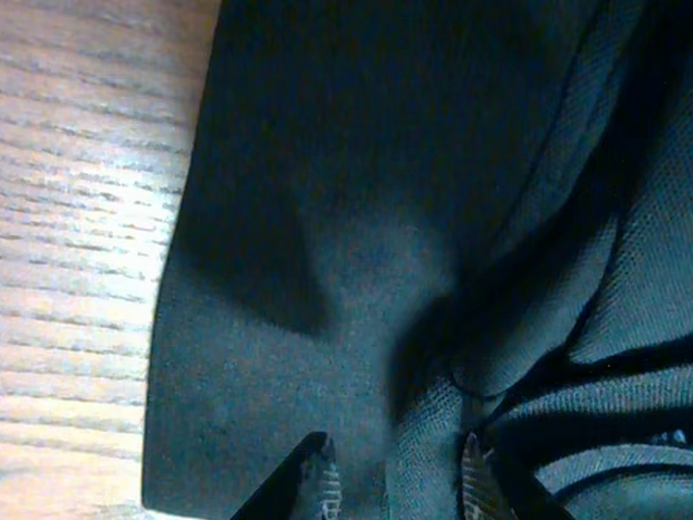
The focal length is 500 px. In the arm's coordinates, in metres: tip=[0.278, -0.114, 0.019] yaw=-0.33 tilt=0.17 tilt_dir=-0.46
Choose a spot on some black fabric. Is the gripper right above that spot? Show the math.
Black fabric: pixel (537, 206)
Spot straight below the gripper: (378, 371)
Error right in the picture ≈ 0.031 m
Error up in the picture ≈ 0.041 m
Picture right, in the arm's axes = (cos(yaw), sin(yaw)) = (cos(-0.33), sin(-0.33)) = (0.946, -0.324)
Picture up, in the arm's axes = (-sin(yaw), cos(yaw)) = (0.324, 0.946)
Move = error right × picture right + error up × picture up = 0.031 × (0.946, -0.324) + 0.041 × (0.324, 0.946) = (0.043, 0.029) m
New position = tip + move = (0.278, -0.114) + (0.043, 0.029) = (0.321, -0.085) m
Length of the move = √(0.043² + 0.029²) = 0.052 m
Lined up (within 0.02 m)? 0.052 ≥ 0.02, so no
